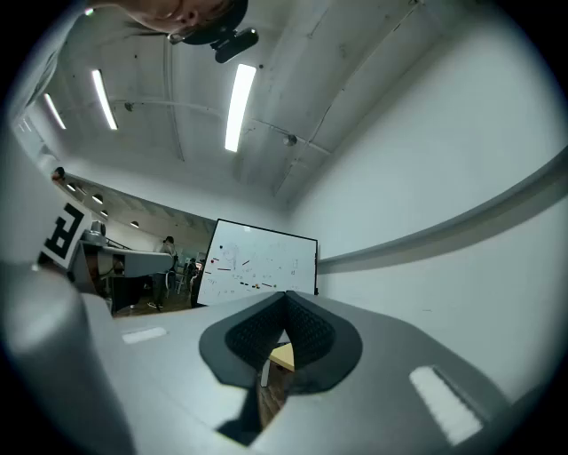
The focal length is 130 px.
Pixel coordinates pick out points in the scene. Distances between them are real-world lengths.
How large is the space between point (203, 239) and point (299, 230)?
161.68 inches

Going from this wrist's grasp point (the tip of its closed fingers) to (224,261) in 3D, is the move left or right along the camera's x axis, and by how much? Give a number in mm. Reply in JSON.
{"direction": "left", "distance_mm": 599}

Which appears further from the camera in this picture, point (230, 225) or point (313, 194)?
point (313, 194)

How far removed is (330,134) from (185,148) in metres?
3.04

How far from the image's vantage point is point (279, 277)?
51.25 inches

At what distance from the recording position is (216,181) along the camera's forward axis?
9.307ft

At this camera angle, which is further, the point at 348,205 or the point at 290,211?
the point at 290,211

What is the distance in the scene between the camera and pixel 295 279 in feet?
4.41

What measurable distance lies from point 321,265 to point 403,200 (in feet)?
4.11

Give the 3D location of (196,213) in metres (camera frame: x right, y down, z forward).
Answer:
(-1.848, -0.224, 2.445)

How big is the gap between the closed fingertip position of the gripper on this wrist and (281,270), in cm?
130.3

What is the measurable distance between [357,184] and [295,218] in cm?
153.9

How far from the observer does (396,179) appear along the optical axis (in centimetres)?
83.2

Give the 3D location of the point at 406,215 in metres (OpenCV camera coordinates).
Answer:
(0.800, -0.061, 0.714)

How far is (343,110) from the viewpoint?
1.29 metres

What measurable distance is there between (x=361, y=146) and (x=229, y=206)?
259.9 cm

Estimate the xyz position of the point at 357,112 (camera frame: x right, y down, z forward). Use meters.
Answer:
(0.878, -1.396, 1.260)

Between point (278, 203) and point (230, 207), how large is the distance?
3.658 ft

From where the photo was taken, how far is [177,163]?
2604mm

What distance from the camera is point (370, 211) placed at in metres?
1.03

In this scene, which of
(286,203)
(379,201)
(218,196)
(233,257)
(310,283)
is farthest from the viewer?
(286,203)

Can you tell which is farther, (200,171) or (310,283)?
(200,171)

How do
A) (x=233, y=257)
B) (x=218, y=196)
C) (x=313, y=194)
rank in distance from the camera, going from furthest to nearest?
(x=218, y=196)
(x=313, y=194)
(x=233, y=257)

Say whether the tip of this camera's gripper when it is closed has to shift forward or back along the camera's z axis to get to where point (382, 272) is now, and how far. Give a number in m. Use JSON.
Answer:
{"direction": "forward", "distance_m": 0.802}

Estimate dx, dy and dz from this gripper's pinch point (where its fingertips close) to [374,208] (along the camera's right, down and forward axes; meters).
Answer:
(0.738, -0.188, 0.882)

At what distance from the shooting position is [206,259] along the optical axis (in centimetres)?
115.9

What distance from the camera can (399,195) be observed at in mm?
788
